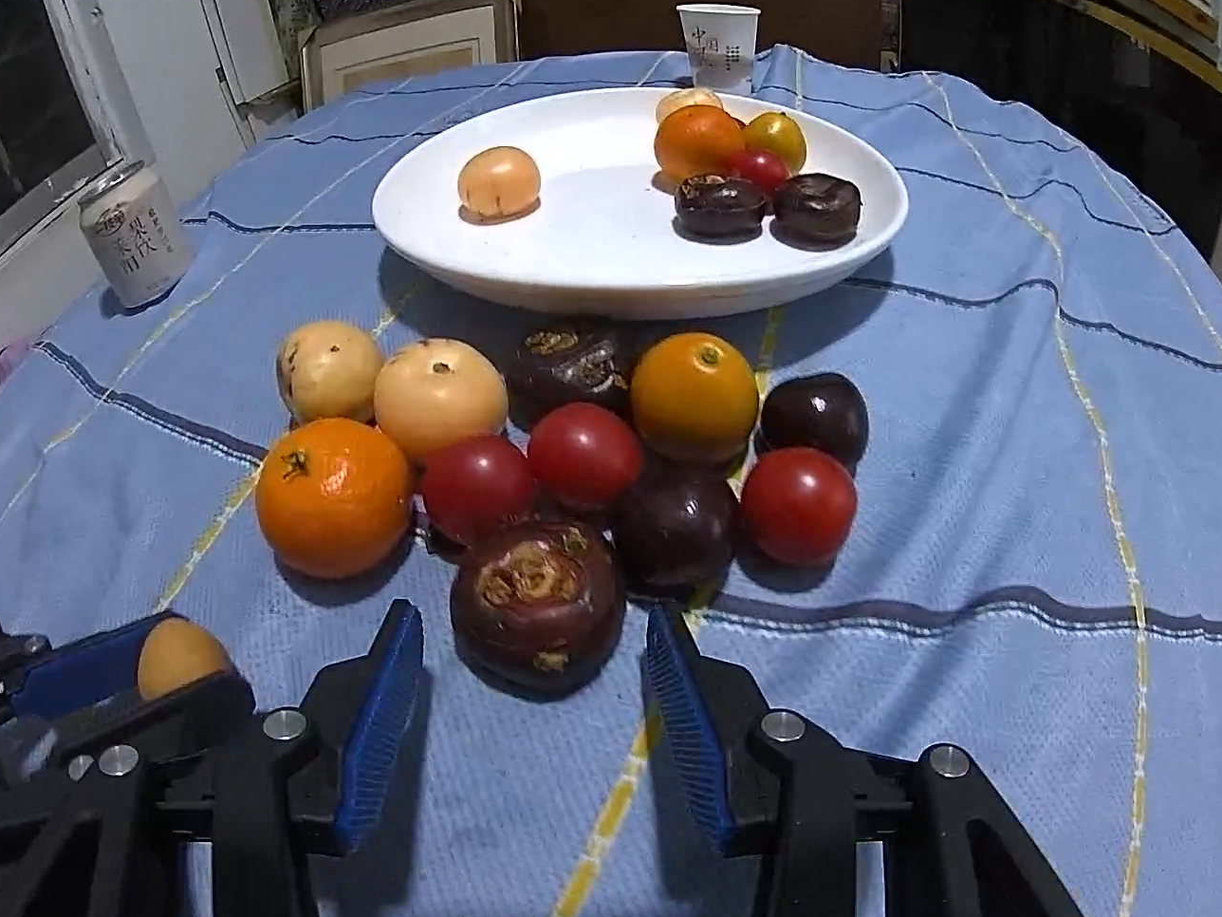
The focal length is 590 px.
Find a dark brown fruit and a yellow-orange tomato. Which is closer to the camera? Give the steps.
Dark brown fruit: at (535, 597), depth: about 12.7 cm
Yellow-orange tomato: at (694, 396), depth: about 14.8 cm
Depths: 12.7 < 14.8
Closer: dark brown fruit
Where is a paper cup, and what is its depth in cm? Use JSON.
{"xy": [720, 31], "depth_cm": 36.5}
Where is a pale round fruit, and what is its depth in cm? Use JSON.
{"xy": [440, 391], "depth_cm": 16.4}
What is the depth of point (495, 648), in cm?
12.3
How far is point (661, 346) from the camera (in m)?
0.156
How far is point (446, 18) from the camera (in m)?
1.086
